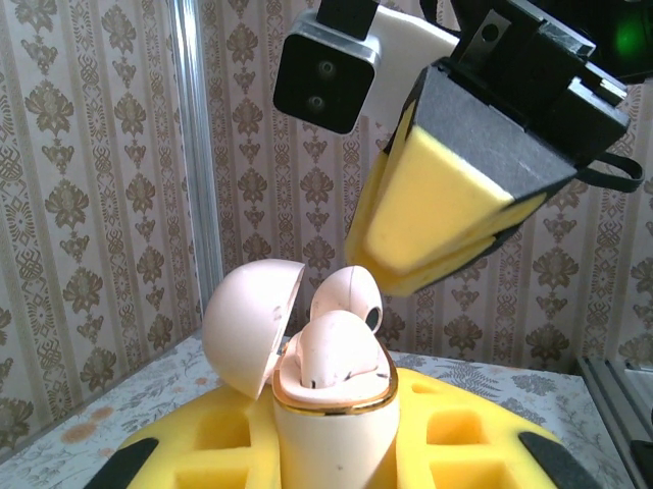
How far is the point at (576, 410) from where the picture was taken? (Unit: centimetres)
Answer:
54.3 cm
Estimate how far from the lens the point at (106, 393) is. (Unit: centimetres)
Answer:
61.3 cm
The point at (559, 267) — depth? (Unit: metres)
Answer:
0.653 m
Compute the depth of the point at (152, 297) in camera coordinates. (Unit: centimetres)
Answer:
75.4 cm
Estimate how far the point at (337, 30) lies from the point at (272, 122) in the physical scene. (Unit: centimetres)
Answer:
63.3 cm
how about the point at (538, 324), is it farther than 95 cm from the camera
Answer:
no
